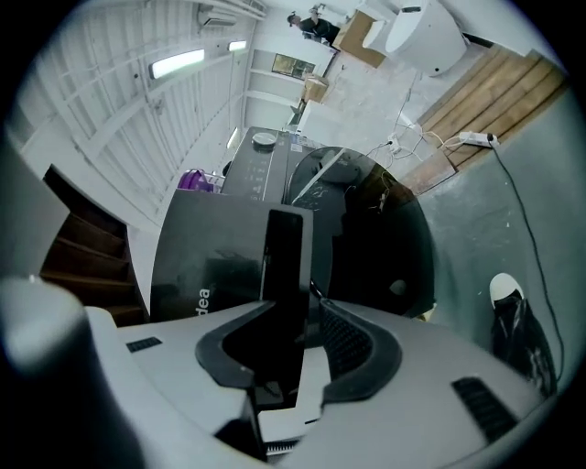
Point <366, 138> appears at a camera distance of 1346 mm.
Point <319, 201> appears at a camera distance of 268 mm.
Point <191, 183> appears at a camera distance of 339 mm.
